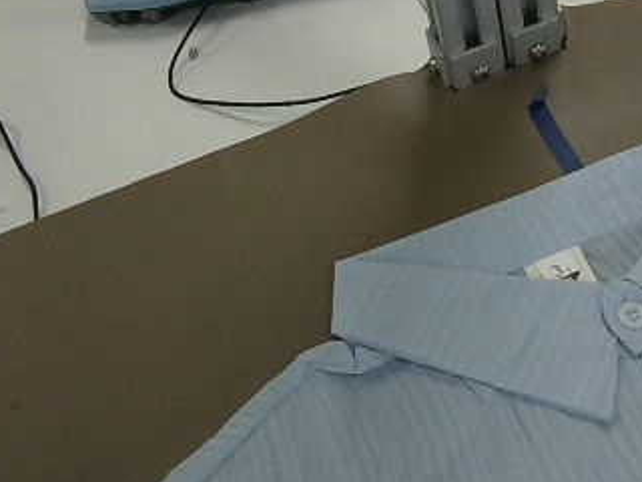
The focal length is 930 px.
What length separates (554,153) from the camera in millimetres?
437

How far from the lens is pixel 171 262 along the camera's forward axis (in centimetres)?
46.0

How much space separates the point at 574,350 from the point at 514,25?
17.6cm

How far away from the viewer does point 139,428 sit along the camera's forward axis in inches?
15.84

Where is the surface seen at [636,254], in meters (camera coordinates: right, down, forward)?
(0.135, 0.006, 0.392)

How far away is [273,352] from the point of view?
40.9 cm

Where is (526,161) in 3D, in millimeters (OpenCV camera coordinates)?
(99, -38, 439)

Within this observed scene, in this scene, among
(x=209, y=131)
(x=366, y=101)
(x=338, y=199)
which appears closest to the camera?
(x=338, y=199)

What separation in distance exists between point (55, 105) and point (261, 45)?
0.576 ft

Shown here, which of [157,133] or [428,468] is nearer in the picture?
[428,468]

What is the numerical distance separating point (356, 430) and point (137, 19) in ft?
1.753

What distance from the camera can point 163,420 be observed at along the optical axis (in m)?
0.402

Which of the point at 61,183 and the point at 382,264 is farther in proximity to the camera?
the point at 61,183

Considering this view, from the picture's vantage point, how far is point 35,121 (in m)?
0.751

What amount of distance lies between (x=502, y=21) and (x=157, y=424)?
0.251m

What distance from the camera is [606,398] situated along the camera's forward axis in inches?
13.80

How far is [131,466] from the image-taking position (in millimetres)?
392

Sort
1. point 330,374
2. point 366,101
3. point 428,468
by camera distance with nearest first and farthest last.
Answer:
point 428,468
point 330,374
point 366,101

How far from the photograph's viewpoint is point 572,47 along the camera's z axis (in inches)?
18.84

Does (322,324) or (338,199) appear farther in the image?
(338,199)

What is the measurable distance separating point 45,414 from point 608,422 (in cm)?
24.1

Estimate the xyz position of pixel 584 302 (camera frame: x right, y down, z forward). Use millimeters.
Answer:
(109, 25, 380)

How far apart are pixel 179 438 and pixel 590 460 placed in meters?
0.166
